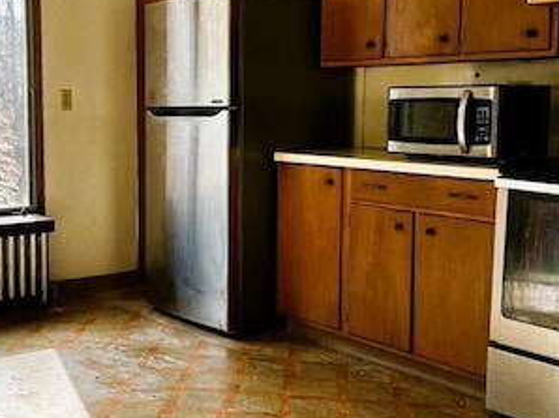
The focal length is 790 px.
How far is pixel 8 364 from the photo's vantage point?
3.61 metres

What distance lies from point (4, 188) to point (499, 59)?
292cm

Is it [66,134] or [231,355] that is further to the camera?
[66,134]

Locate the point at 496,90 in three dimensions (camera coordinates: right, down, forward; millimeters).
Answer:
(860, -477, 3295)

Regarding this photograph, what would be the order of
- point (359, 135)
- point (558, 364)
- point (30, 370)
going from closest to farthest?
point (558, 364) → point (30, 370) → point (359, 135)

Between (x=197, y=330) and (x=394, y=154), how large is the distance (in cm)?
141

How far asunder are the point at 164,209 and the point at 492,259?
196cm

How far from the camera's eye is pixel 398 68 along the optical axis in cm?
418

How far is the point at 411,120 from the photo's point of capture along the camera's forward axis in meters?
3.67

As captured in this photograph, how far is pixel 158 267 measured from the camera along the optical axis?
456 cm

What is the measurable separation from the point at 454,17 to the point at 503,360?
4.88 ft

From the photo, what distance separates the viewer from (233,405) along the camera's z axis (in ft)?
10.6

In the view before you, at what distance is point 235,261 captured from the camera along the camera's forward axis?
411cm

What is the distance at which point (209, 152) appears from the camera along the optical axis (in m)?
4.12

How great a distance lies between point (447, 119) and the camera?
3.50 metres

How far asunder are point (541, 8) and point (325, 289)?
1590 mm

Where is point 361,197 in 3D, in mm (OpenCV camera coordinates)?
(367, -53, 3711)

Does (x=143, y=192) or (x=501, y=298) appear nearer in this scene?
(x=501, y=298)

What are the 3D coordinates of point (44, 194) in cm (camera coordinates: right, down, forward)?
(-146, -9, 480)

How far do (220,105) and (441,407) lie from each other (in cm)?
177

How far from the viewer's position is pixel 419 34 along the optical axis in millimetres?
3730

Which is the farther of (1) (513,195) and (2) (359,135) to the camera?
(2) (359,135)

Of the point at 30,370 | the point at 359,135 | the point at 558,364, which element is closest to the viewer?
the point at 558,364
